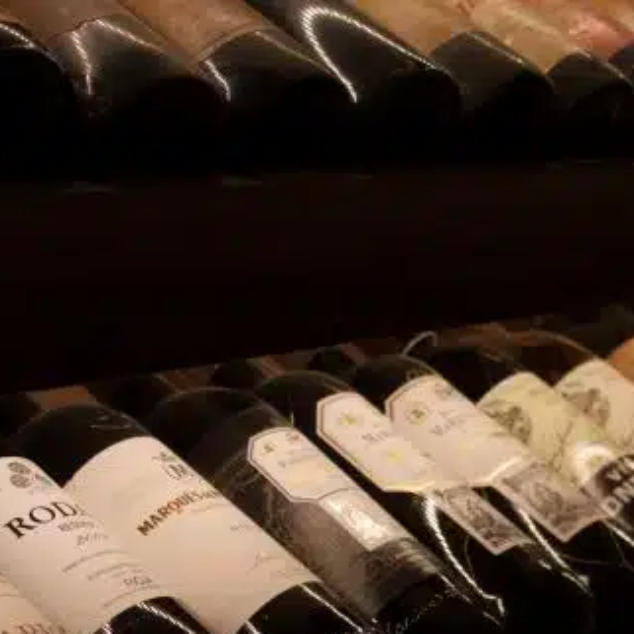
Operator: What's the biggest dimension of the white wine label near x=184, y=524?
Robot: About 11 cm.
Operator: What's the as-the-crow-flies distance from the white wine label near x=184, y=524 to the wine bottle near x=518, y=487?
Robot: About 21 cm.
